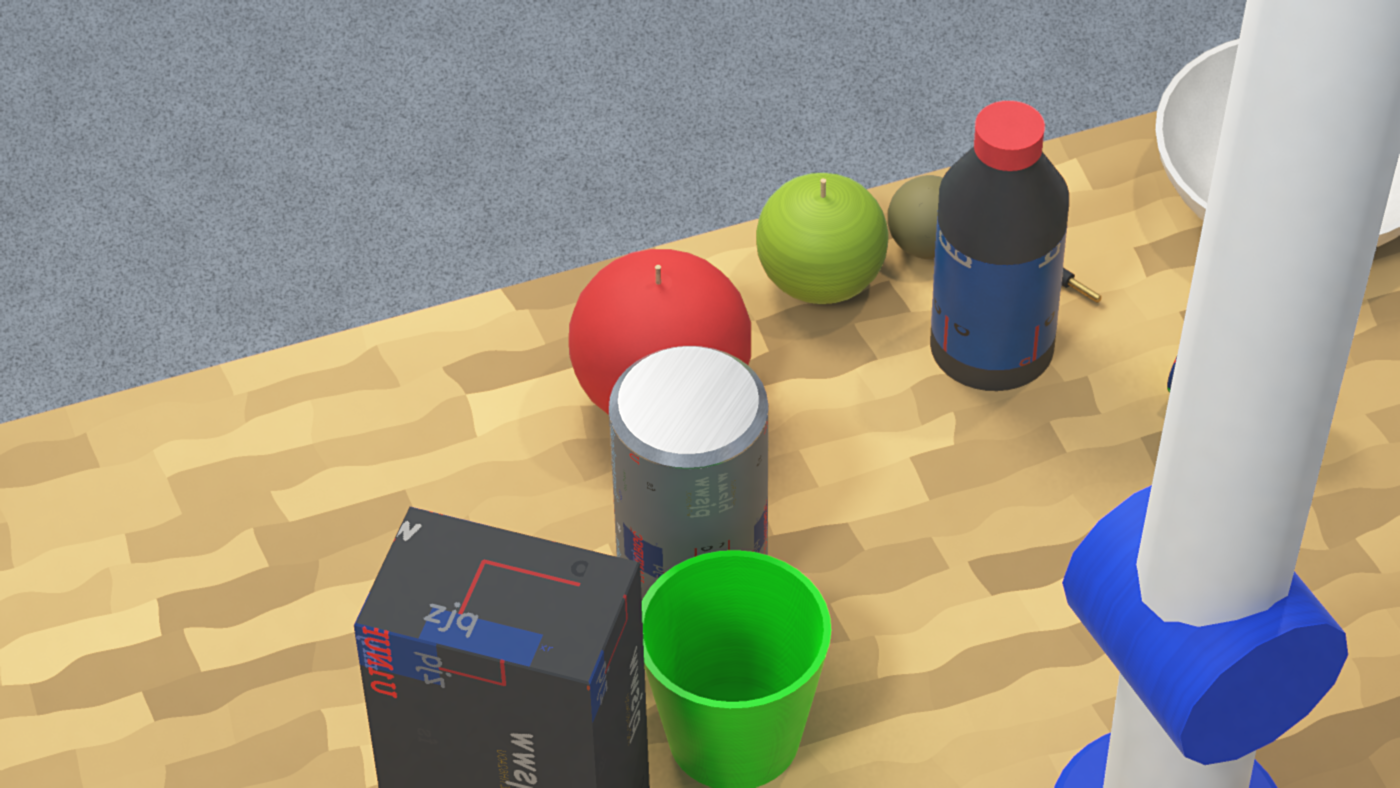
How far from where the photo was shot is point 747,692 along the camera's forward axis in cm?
143.2

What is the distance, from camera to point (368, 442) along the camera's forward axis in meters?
1.530

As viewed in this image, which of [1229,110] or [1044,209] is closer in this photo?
[1229,110]

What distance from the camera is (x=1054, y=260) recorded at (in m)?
1.493

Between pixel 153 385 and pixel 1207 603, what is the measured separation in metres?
0.567

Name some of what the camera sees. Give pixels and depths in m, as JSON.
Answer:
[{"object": "can", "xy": [688, 459], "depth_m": 1.365}, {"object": "bottle", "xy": [999, 254], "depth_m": 1.475}]

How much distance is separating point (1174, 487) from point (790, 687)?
0.232 meters

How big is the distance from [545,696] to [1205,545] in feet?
0.838

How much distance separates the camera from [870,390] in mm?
1546

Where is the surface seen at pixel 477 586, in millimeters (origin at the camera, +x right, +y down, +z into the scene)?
(-84, 73, 1270)

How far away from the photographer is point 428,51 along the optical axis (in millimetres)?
3061

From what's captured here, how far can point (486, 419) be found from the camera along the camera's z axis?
60.54 inches

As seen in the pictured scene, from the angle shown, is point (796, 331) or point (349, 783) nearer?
point (349, 783)

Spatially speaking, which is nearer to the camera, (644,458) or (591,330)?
(644,458)

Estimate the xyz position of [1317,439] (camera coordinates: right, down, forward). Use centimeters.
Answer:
(21.1, 1.6, 114.3)

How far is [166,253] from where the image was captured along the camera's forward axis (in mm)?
2902

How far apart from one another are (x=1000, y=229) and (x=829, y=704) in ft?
0.726

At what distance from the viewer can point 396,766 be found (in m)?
1.327
